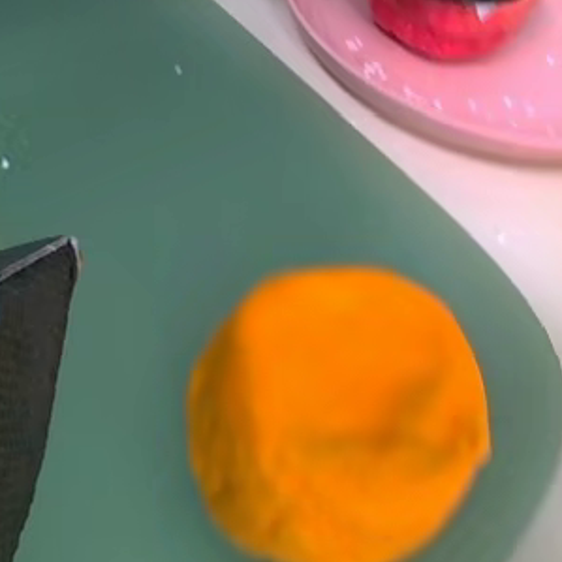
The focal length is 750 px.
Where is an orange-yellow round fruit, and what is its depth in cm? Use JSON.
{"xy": [341, 423], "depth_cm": 14.9}
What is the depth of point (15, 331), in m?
0.078
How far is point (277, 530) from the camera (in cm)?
15.3
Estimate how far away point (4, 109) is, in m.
0.265
